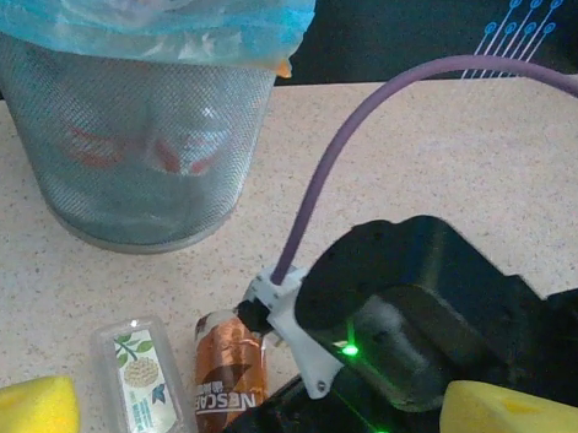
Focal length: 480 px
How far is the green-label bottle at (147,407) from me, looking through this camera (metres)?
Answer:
0.312 metres.
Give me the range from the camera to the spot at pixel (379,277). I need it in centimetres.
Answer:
17.6 centimetres.
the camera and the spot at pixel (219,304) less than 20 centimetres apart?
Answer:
No.
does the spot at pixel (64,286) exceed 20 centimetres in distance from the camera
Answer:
Yes.
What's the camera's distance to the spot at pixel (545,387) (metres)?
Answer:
0.178 metres.
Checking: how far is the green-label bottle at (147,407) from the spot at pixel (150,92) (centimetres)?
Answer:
20.9 centimetres.
